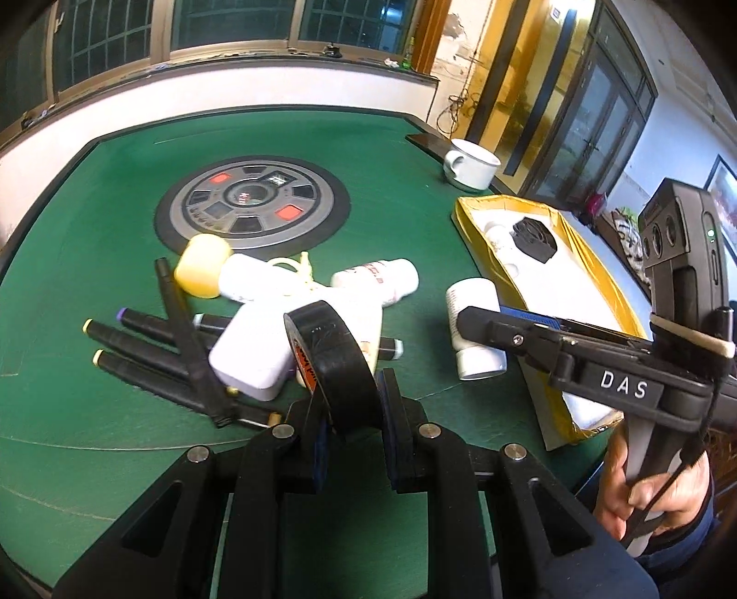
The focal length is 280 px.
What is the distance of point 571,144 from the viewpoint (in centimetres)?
187.1

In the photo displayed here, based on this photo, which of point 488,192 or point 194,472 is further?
point 488,192

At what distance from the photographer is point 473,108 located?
1.25m

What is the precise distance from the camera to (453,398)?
0.19 metres

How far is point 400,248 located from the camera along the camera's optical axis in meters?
0.28

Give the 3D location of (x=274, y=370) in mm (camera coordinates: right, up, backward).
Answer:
(-41, -34, -140)

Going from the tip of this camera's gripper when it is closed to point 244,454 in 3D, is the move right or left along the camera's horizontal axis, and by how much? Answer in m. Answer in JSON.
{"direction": "left", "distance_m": 0.030}

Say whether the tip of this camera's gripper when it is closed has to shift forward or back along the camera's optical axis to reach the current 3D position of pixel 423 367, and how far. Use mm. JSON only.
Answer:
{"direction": "forward", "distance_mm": 69}

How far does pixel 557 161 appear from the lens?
2.02m

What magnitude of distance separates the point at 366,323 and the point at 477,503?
0.13 meters

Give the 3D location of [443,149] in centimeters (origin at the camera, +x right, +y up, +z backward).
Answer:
(17.7, 30.7, -48.8)

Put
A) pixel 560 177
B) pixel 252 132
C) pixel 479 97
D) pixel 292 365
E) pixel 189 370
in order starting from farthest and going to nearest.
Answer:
pixel 560 177
pixel 479 97
pixel 252 132
pixel 292 365
pixel 189 370

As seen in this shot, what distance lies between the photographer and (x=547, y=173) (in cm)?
211.8

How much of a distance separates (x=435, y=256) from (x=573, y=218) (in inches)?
143.51

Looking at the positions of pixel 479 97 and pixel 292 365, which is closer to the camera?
pixel 292 365

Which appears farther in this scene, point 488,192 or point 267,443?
point 488,192

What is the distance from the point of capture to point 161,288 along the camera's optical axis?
0.17 metres

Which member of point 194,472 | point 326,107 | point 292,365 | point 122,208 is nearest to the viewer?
point 194,472

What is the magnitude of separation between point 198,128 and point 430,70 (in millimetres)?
1318

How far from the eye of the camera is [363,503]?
0.13 m

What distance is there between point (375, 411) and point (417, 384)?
0.11m

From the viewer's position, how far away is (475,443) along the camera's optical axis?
167 mm

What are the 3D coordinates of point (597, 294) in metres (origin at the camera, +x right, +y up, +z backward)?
(0.319, 0.012, -0.271)

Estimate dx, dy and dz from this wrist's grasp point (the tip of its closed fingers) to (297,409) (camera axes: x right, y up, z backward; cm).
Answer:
(-1.9, -0.1, 4.0)

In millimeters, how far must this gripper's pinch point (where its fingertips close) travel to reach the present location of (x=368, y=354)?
35

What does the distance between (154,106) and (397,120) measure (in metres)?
1.06

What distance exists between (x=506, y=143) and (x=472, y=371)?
162.1 cm
